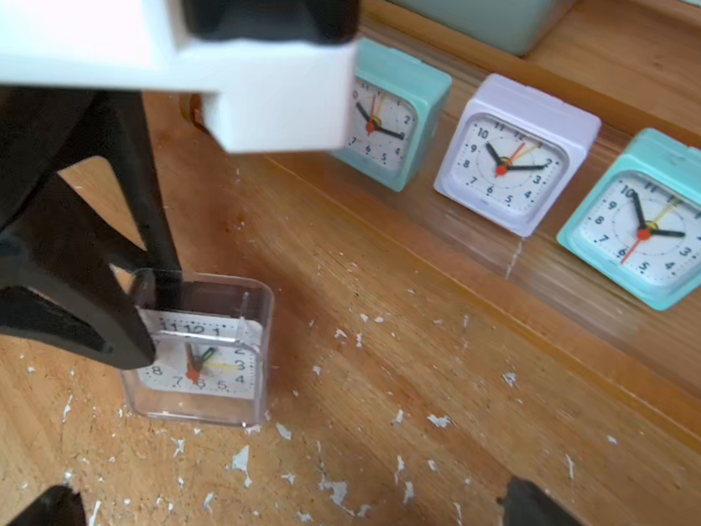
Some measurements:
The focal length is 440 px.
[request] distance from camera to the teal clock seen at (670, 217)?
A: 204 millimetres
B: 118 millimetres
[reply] A
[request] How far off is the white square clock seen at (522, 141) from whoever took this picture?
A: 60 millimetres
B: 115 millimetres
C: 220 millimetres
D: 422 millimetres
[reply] C
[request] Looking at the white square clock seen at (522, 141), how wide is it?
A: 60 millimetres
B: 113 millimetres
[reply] A
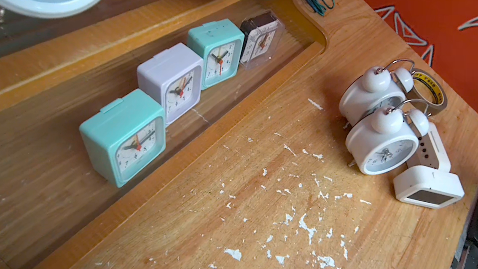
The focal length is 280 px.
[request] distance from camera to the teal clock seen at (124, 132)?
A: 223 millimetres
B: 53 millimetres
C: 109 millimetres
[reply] A
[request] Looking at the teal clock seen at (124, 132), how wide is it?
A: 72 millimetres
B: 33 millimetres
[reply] A
